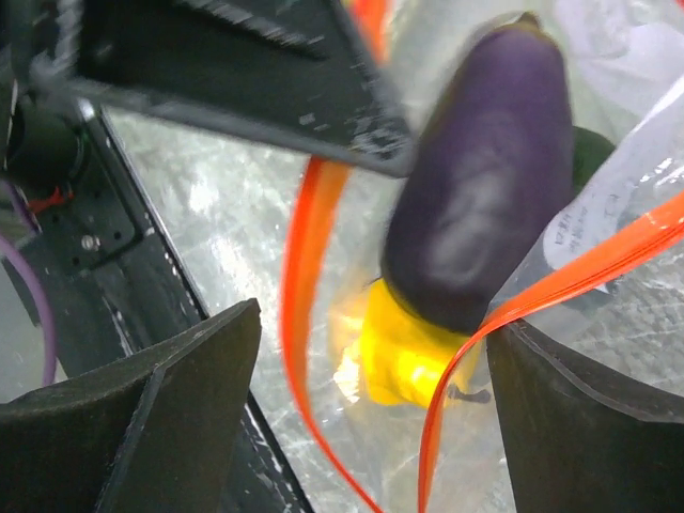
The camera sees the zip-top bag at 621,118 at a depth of 33.5 cm.
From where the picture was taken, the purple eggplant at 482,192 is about 17.7 cm away.
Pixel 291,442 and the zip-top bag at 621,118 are 35.6 cm apart.
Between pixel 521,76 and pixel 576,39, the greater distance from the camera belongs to pixel 576,39.
